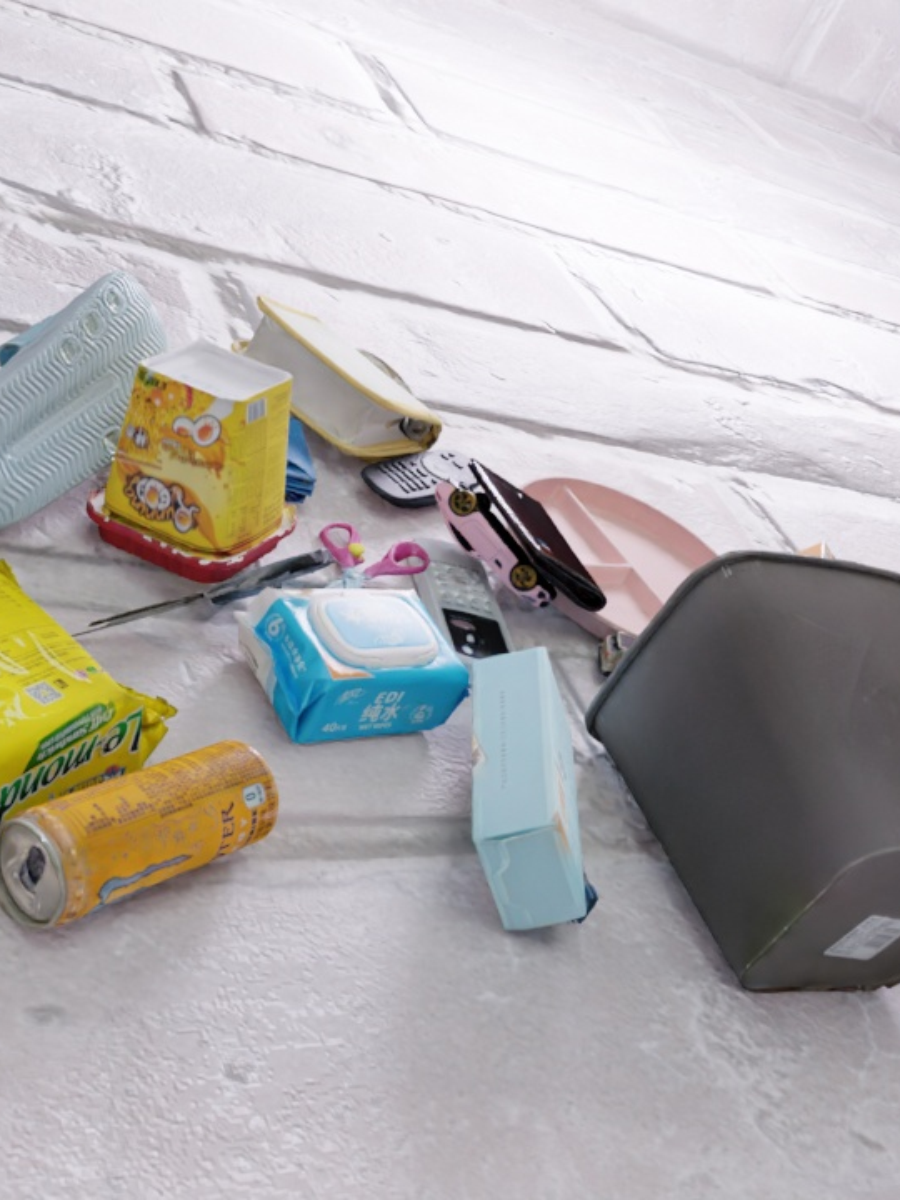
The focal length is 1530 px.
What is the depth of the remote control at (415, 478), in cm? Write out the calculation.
Edges: (365, 484), (470, 462)
True size across the line of sight ~ 8.6 cm
Size in the image = sqrt((470 - 365)**2 + (484 - 462)**2) = 107 px
Distance = focal length * true size / size in the image = 1530 * 8.6 / 107 = 123.0 cm
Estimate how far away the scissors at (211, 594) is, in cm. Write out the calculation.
Edges: (78, 636), (326, 551)
True size across the line of sight ~ 16.1 cm
Size in the image = sqrt((326 - 78)**2 + (636 - 551)**2) = 262 px
Distance = focal length * true size / size in the image = 1530 * 16.1 / 262 = 94.0 cm
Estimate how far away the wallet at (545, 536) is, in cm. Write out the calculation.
Edges: (478, 461), (585, 610)
True size across the line of sight ~ 13.8 cm
Size in the image = sqrt((585 - 478)**2 + (610 - 461)**2) = 183 px
Distance = focal length * true size / size in the image = 1530 * 13.8 / 183 = 115.4 cm
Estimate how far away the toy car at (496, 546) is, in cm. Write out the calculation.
Edges: (443, 481), (536, 606)
True size across the line of sight ~ 11.5 cm
Size in the image = sqrt((536 - 443)**2 + (606 - 481)**2) = 156 px
Distance = focal length * true size / size in the image = 1530 * 11.5 / 156 = 112.8 cm
